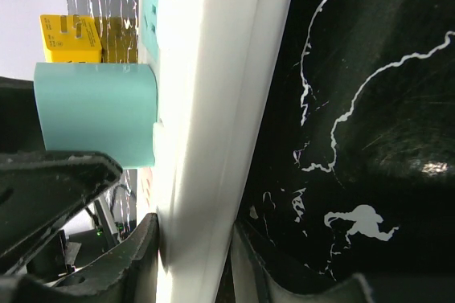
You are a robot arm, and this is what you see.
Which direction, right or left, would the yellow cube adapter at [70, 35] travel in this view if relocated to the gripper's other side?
right
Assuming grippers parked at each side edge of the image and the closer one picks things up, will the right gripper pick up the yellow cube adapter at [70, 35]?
no
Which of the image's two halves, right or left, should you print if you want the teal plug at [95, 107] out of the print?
right
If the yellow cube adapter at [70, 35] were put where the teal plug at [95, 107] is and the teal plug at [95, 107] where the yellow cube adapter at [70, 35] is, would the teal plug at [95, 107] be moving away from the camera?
yes
